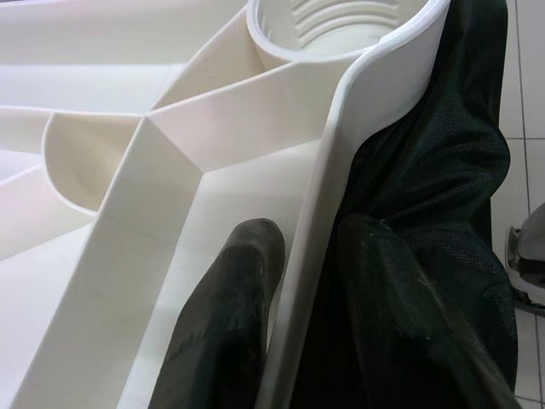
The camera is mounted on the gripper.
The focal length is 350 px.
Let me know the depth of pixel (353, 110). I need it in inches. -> 3.8 in
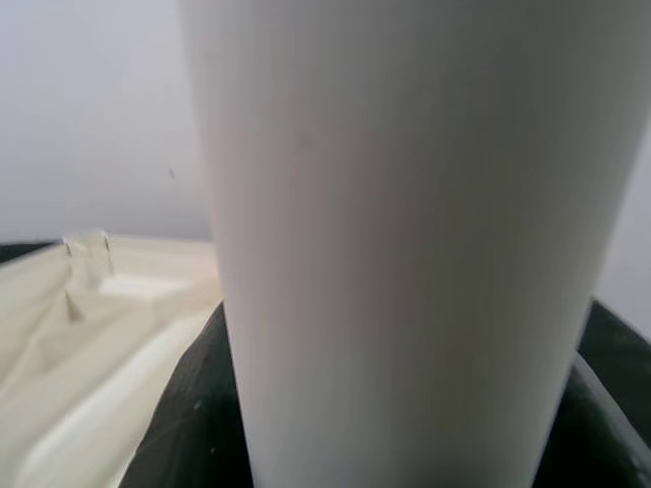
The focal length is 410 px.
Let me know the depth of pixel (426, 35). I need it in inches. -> 1.5 in
